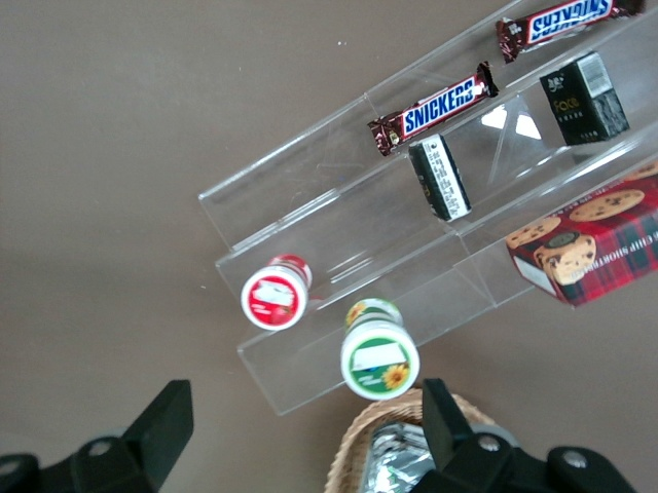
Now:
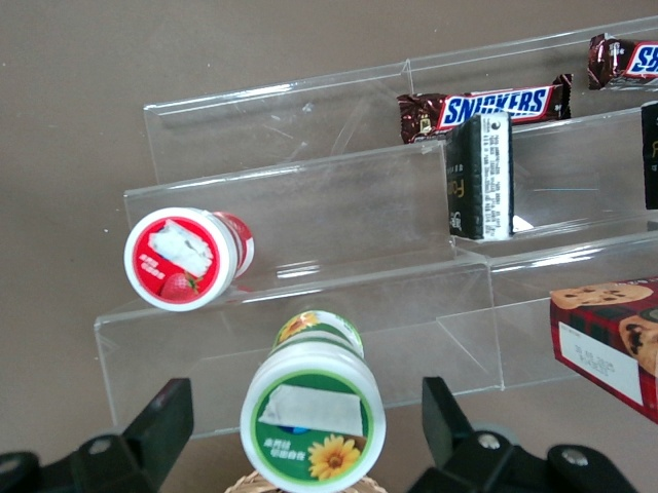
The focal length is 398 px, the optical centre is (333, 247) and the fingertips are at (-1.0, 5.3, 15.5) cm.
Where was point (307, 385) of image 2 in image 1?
[369, 346]
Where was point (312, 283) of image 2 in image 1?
[356, 283]
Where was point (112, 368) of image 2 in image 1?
[258, 372]
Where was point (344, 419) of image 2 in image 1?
[394, 356]
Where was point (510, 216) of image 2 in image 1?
[464, 198]
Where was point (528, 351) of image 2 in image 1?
[507, 276]
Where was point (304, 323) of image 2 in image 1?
[358, 310]
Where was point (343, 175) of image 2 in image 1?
[350, 200]
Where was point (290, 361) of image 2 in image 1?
[357, 336]
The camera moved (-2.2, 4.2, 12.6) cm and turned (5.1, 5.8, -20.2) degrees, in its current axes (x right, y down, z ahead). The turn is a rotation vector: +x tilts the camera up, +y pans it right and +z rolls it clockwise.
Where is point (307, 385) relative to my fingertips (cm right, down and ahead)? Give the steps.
Same point in image 1: (369, 346)
Lens distortion: small
Without the rotation = (369, 346) rotated by (-5.1, -5.8, 20.2) degrees = (286, 383)
Disparity in x = 286 - 307 = -21 px
Pixels from centre = 286 - 333 = -47 px
Depth = (focal length * move right - pixels from centre * move ahead) / disparity = (398 * (-2.2) - (-47) * 12.6) / (-21) = (-875.6 - (-592.2)) / (-21) = -283.4 / (-21) = 13.5 cm
Right of the camera = (x - centre x) * depth / focal length = (307 - 333) * 13.5 / 398 = -0.9 cm
Down from the camera = (y - centre y) * depth / focal length = (385 - 247) * 13.5 / 398 = 4.7 cm
From the fingertips = (right, down, depth) - fingertips = (-0.9, 4.7, 13.5) - (-1.0, 5.3, 15.5) = (0.1, -0.6, -2.0) cm
Between the fingers? yes
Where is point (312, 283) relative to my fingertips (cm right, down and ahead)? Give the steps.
Same point in image 1: (356, 283)
Lens distortion: small
Without the rotation = (356, 283) rotated by (-5.1, -5.8, 20.2) degrees = (296, 317)
Disparity in y = 317 - 283 = 34 px
Pixels from centre = 317 - 247 = 70 px
Depth = (focal length * move down - pixels from centre * move ahead) / disparity = (398 * 4.2 - 70 * 12.6) / 34 = (1671.6 - 882) / 34 = 789.6 / 34 = 23.2 cm
Right of the camera = (x - centre x) * depth / focal length = (312 - 333) * 23.2 / 398 = -1.2 cm
Down from the camera = (y - centre y) * depth / focal length = (283 - 247) * 23.2 / 398 = 2.1 cm
From the fingertips = (right, down, depth) - fingertips = (-1.2, 2.1, 23.2) - (-1.0, 5.3, 15.5) = (-0.2, -3.2, 7.7) cm
Between the fingers? no
